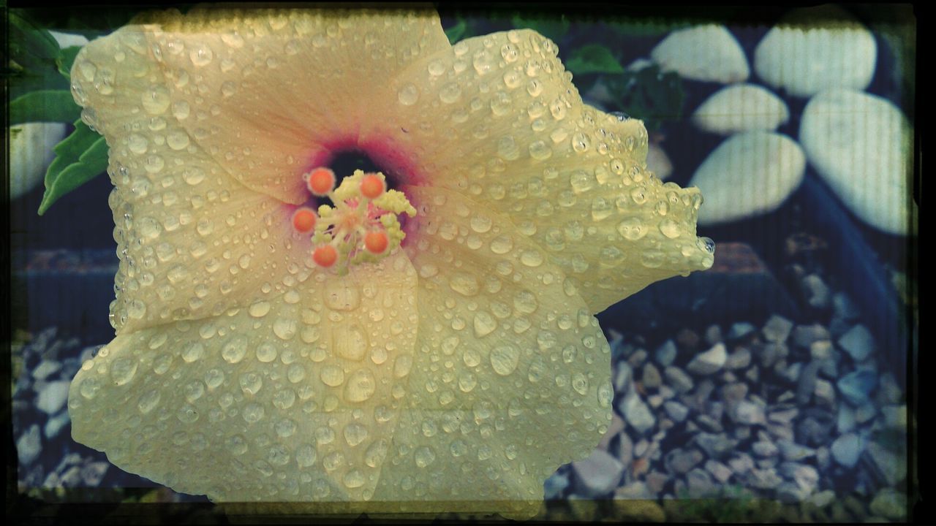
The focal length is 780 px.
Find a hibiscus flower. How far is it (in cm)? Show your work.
Location: (373, 313)
Endpoints: (115, 238), (705, 266)
Size in pixels = sqrt((705 - 115)^2 + (266 - 238)^2) = 591 px
Real size: about 12.7 cm
Distance from the camera = focal length * real size / size in pixels = 780 * 12.7 / 591 = 16.8 cm
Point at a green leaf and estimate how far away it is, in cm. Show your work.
Location: (74, 164)
Endpoints: (39, 215), (96, 132)
Size in pixels = sqrt((96 - 39)^2 + (215 - 132)^2) = 101 px
Real size: about 2.6 cm
Distance from the camera = focal length * real size / size in pixels = 780 * 2.6 / 101 = 20.1 cm
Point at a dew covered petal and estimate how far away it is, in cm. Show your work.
Location: (259, 392)
Endpoints: (74, 437), (411, 356)
Size in pixels = sqrt((411 - 74)^2 + (437 - 356)^2) = 347 px
Real size: about 7.5 cm
Distance from the camera = focal length * real size / size in pixels = 780 * 7.5 / 347 = 16.9 cm
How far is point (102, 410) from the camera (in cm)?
16.8
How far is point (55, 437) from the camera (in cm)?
22.6
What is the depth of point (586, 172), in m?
0.162
